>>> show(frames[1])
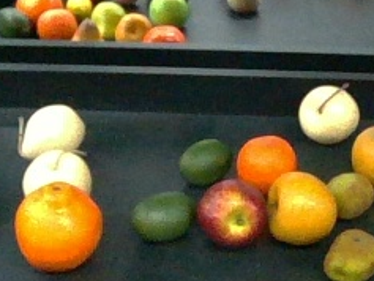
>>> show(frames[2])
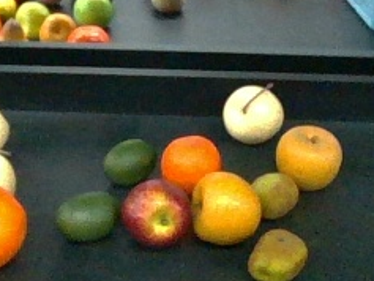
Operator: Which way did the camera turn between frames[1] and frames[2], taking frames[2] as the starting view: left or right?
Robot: left
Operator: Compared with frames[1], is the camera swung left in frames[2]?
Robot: no
